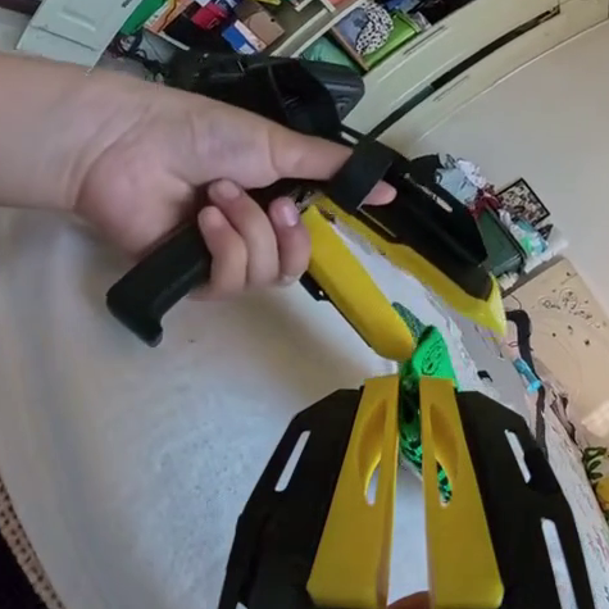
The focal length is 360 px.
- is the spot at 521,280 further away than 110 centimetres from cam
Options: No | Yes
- Yes
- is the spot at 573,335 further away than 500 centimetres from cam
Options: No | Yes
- No
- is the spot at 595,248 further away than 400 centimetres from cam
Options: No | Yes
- No
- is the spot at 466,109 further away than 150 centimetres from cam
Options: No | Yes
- Yes
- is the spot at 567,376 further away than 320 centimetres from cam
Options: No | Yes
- No
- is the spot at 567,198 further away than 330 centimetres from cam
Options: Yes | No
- No
